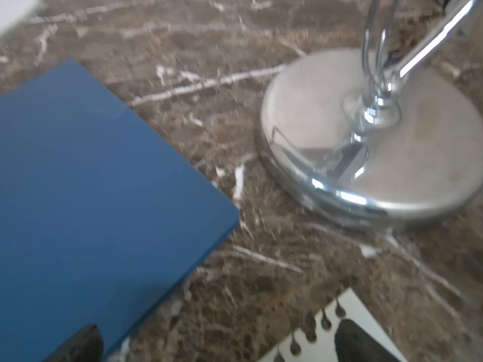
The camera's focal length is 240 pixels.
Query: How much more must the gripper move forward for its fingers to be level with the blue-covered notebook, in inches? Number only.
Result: 2.6
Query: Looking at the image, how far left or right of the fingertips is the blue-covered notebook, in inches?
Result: left: 4.0
